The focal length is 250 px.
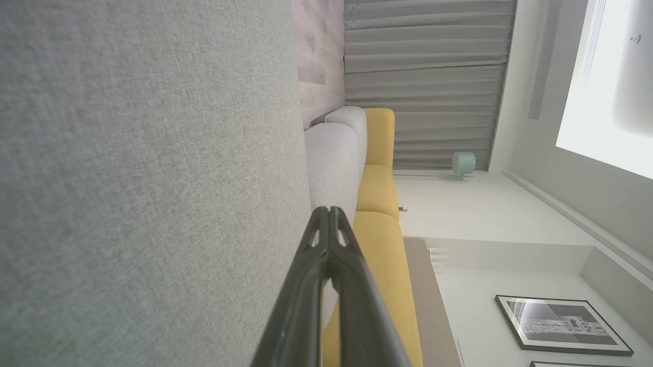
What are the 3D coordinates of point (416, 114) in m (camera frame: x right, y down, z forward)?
(1.176, -1.051, 3.249)

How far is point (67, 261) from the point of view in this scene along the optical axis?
88 millimetres

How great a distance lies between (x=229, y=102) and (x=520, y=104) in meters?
3.68

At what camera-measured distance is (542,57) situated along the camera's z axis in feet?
8.32

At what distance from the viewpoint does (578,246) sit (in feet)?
5.79

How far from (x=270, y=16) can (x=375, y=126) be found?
2527mm

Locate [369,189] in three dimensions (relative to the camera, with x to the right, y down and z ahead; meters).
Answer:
(0.364, -0.049, 2.112)

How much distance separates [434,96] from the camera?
311.5 cm

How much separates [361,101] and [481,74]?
1.44m

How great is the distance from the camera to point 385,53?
9.986 feet

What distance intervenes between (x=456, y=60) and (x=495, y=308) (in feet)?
8.94

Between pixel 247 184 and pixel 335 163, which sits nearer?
pixel 247 184

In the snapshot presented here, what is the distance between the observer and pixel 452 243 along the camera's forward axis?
1926 mm

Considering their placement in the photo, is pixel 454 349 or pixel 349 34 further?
pixel 349 34

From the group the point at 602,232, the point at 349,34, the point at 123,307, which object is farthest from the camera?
the point at 349,34

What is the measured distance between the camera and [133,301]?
0.11 m

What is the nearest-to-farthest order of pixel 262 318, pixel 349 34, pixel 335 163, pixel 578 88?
pixel 262 318 → pixel 335 163 → pixel 578 88 → pixel 349 34

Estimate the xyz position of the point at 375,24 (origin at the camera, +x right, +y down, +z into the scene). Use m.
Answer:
(0.589, -2.054, 2.942)

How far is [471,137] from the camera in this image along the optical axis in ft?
10.58

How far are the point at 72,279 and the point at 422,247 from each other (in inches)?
77.29

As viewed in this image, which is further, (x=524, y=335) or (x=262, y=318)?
(x=524, y=335)

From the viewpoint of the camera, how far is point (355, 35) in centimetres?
303.2

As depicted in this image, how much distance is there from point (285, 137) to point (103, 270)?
215mm
